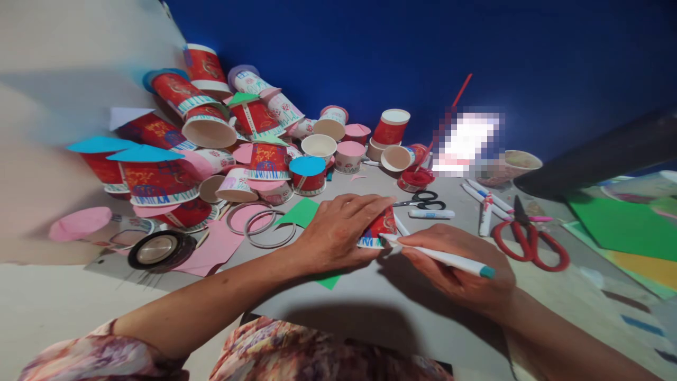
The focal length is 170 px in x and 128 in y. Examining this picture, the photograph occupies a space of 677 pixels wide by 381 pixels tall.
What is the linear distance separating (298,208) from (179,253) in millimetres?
190

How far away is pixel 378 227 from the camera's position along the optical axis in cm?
23.1

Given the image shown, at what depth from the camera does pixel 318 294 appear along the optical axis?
0.783ft

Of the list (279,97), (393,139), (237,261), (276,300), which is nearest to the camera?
(276,300)

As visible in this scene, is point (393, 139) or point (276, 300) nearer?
point (276, 300)

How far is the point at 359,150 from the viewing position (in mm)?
354

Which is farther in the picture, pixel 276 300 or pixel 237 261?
pixel 237 261

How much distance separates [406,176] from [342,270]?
0.873 ft

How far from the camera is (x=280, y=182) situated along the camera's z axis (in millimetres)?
287

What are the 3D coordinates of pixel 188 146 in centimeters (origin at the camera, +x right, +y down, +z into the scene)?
(-24.7, -10.5, 28.9)

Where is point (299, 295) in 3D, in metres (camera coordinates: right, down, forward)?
(-0.046, 0.193, 0.238)

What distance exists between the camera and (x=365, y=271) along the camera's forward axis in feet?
0.854

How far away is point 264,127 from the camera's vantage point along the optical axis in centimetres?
29.6

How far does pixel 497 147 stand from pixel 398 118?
0.196m

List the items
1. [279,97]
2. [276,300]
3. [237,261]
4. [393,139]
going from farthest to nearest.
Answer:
[393,139]
[279,97]
[237,261]
[276,300]

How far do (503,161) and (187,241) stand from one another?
22.59 inches

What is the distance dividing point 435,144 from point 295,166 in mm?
323

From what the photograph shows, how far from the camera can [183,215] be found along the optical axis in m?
0.258

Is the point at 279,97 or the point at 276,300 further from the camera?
the point at 279,97

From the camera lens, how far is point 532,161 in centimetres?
33.1

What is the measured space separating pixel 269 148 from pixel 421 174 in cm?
30.5

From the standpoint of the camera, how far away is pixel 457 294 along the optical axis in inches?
6.19

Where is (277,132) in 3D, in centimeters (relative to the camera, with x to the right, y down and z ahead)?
(-10.1, -14.5, 30.9)
